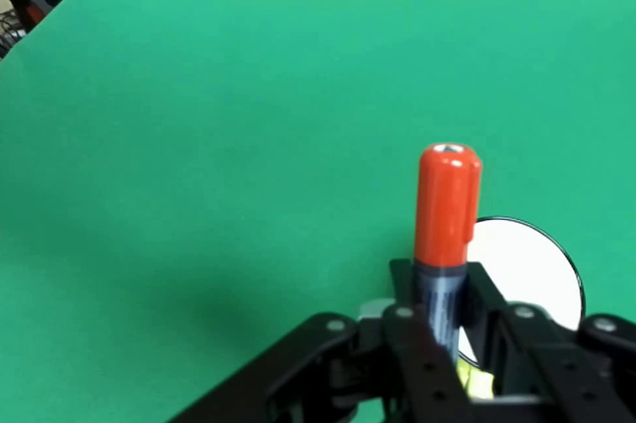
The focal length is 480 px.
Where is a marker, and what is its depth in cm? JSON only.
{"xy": [450, 164], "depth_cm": 14.3}
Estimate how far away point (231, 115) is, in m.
0.383
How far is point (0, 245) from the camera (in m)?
0.331
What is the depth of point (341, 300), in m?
0.350
